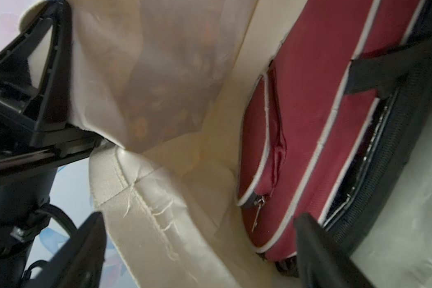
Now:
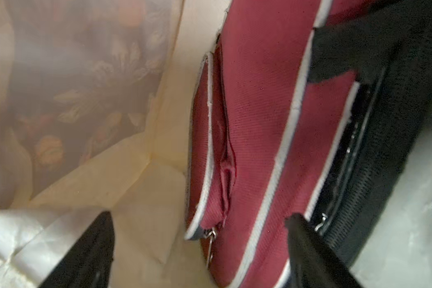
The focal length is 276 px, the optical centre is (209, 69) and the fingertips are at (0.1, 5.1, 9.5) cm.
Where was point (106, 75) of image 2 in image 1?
[186, 79]
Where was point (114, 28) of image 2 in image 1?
[196, 45]
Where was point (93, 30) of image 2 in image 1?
[184, 45]
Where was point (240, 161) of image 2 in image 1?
[290, 146]
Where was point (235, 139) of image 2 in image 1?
[287, 130]
